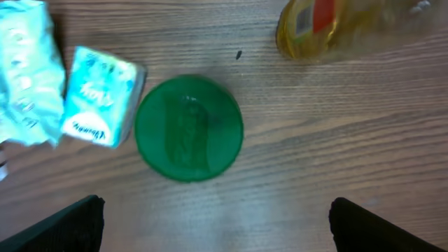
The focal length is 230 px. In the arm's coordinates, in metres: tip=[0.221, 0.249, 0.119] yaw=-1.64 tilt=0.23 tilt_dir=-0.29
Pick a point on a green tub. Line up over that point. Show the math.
Green tub: pixel (189, 129)
Going straight down, the gripper lands at: (218, 166)
Gap right in the image: about -0.017 m
Gap up in the image: about 0.024 m
Image right, in the arm's axes = (cos(yaw), sin(yaw)) = (cos(-1.64), sin(-1.64)) = (-0.069, -0.998)
Image up, in the arm's axes = (-sin(yaw), cos(yaw)) = (0.998, -0.069)
Move = gap right * image right + gap up * image up = -0.017 * (-0.069, -0.998) + 0.024 * (0.998, -0.069) = (0.025, 0.015) m
Target = tip + move = (0.221, 0.249) + (0.025, 0.015) = (0.246, 0.264) m
Distance to move = sqrt(0.025^2 + 0.015^2) = 0.029 m
Lined up before the move (within 0.02 m)? 0.029 >= 0.02, so no
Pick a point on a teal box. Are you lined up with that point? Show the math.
Teal box: pixel (98, 96)
Going straight down, the gripper lands at: (218, 166)
Gap right in the image: about -0.096 m
Gap up in the image: about 0.038 m
Image right, in the arm's axes = (cos(yaw), sin(yaw)) = (cos(-1.64), sin(-1.64)) = (-0.069, -0.998)
Image up, in the arm's axes = (-sin(yaw), cos(yaw)) = (0.998, -0.069)
Move = gap right * image right + gap up * image up = -0.096 * (-0.069, -0.998) + 0.038 * (0.998, -0.069) = (0.045, 0.093) m
Target = tip + move = (0.221, 0.249) + (0.045, 0.093) = (0.266, 0.342) m
Distance to move = sqrt(0.045^2 + 0.093^2) = 0.103 m
Lined up (within 0.02 m)? 0.103 >= 0.02, so no
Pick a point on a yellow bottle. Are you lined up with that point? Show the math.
Yellow bottle: pixel (307, 28)
Going straight down, the gripper lands at: (218, 166)
Gap right in the image: about 0.055 m
Gap up in the image: about 0.083 m
Image right, in the arm's axes = (cos(yaw), sin(yaw)) = (cos(-1.64), sin(-1.64)) = (-0.069, -0.998)
Image up, in the arm's axes = (-sin(yaw), cos(yaw)) = (0.998, -0.069)
Move = gap right * image right + gap up * image up = 0.055 * (-0.069, -0.998) + 0.083 * (0.998, -0.069) = (0.079, -0.061) m
Target = tip + move = (0.221, 0.249) + (0.079, -0.061) = (0.300, 0.188) m
Distance to move = sqrt(0.079^2 + (-0.061)^2) = 0.100 m
Lined up (within 0.02 m)? 0.100 >= 0.02, so no
